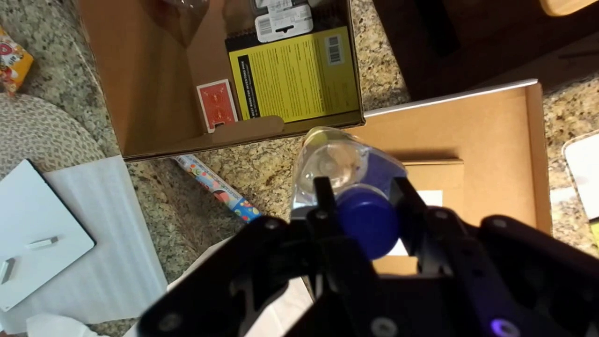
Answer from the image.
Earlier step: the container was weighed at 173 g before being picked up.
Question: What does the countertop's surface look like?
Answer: It has a speckled, granite-like pattern in tan, grey and dark tones.

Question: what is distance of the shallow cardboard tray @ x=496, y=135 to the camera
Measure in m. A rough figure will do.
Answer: 0.60 m

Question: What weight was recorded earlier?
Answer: The recorded weight was 173 g.

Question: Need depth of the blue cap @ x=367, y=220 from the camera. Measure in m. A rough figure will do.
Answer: 0.15 m

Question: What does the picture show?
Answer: A black gripper holds a clear container with a blue cap over a speckled countertop with open cardboard boxes and assorted small items.

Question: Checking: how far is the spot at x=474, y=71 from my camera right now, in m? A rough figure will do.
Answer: 0.58 m

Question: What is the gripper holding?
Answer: A clear container with a blue cap

